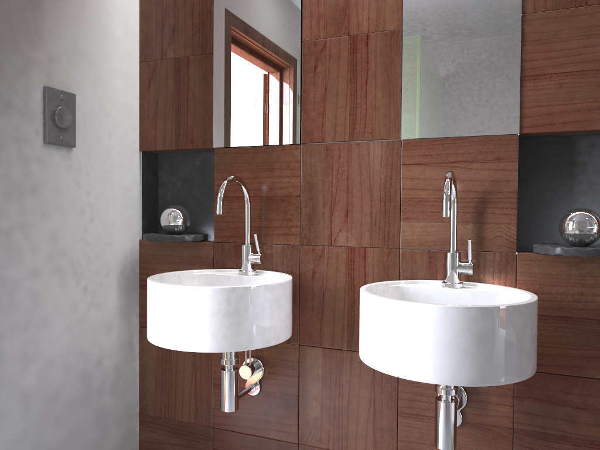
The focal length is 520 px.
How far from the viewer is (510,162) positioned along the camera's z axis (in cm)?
140

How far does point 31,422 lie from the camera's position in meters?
1.47

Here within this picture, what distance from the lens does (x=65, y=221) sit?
1.57 metres

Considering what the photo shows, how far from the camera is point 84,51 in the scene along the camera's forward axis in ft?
5.33

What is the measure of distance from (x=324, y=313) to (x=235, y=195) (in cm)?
48

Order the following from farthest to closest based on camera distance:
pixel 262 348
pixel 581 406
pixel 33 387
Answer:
pixel 262 348 → pixel 33 387 → pixel 581 406

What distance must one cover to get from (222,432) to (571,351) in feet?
3.66

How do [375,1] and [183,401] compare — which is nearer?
[375,1]

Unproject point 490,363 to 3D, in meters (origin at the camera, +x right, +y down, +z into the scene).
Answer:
(0.39, 0.29, 1.07)

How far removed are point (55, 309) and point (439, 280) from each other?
1125 millimetres

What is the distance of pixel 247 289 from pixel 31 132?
0.76 metres

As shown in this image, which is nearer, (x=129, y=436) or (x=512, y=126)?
(x=512, y=126)

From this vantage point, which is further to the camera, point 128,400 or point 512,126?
point 128,400

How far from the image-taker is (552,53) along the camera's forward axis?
1360mm

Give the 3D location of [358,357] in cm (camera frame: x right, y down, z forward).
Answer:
(18, 40, 158)

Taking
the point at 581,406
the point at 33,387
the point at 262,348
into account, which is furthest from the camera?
the point at 262,348

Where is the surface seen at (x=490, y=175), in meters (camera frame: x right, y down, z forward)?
(0.52, -0.14, 1.42)

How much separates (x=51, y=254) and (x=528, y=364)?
51.3 inches

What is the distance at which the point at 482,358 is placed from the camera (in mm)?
1070

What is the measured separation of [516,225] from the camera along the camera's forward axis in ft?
4.60

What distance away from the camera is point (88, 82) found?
1.64m

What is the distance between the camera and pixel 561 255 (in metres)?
1.36

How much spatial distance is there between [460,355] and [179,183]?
49.2 inches
